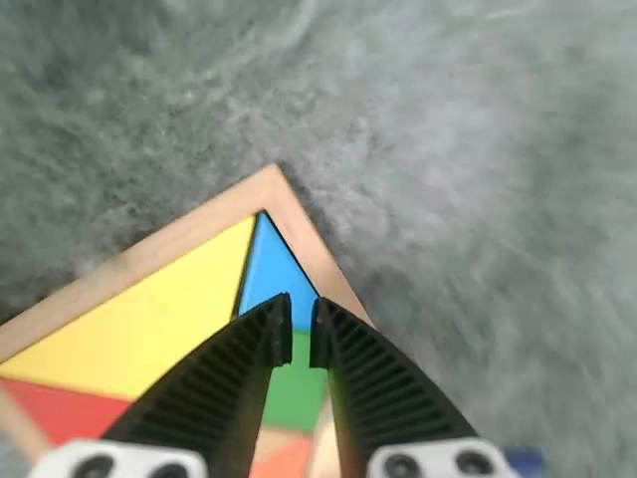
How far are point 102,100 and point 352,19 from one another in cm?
8.0

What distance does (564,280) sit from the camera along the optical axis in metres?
0.163

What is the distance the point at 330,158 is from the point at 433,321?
69 millimetres

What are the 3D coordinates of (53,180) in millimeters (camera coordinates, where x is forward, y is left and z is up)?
(140, 85, 18)

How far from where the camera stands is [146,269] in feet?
0.465

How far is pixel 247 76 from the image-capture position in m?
0.138

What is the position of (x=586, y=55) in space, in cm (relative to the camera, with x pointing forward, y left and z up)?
(14.6, -8.4, 6.0)

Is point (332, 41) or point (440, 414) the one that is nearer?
point (440, 414)

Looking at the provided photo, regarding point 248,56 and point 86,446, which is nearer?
point 86,446

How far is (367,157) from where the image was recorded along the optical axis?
147mm

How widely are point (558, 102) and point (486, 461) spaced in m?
0.121

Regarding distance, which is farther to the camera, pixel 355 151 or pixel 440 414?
pixel 355 151

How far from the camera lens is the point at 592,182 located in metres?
0.156

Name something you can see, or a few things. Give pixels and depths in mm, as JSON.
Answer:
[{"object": "large yellow triangle", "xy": [148, 318], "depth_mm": 144}, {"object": "square wooden tray", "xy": [178, 240], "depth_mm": 141}]

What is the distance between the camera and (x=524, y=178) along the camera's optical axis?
6.05 inches

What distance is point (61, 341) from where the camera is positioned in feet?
0.473

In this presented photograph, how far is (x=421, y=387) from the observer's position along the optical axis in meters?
0.093

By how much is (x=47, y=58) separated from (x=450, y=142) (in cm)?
12.6
